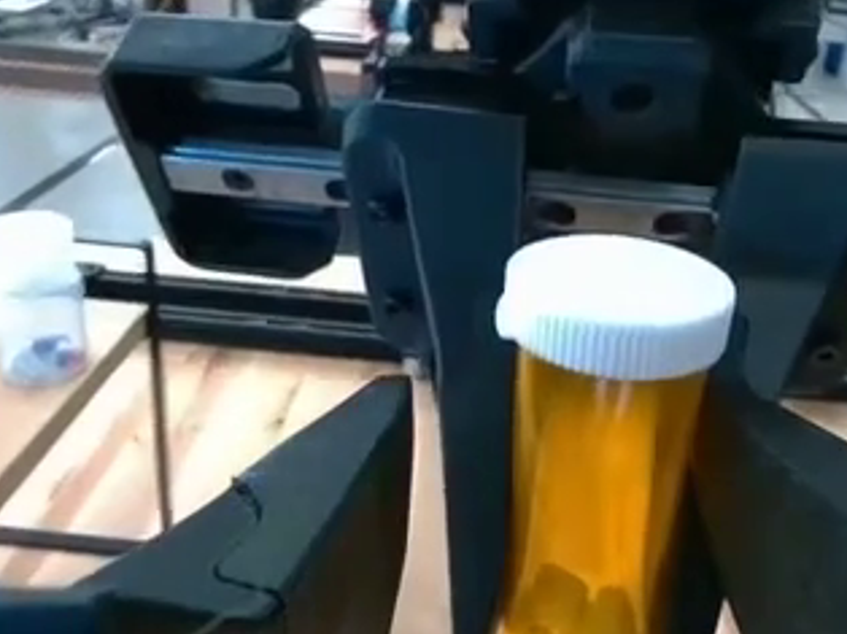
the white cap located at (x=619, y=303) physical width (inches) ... 1
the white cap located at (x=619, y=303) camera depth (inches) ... 4
